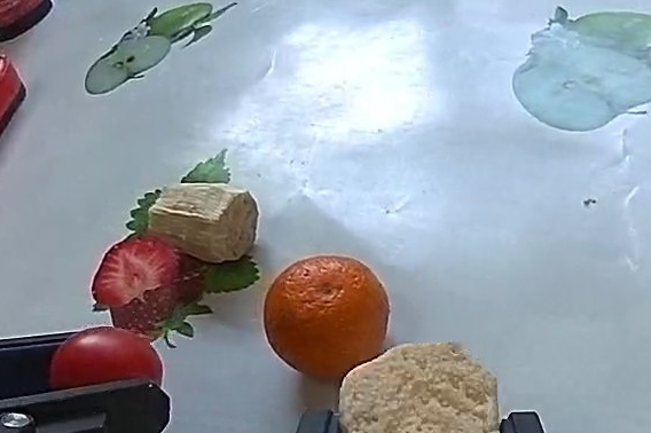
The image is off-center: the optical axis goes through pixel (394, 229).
**Report x, y, z in centimeters for the beige wood chunk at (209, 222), relative to the camera, with axes x right, y up, z backward.**
-7.0, 0.9, -23.2

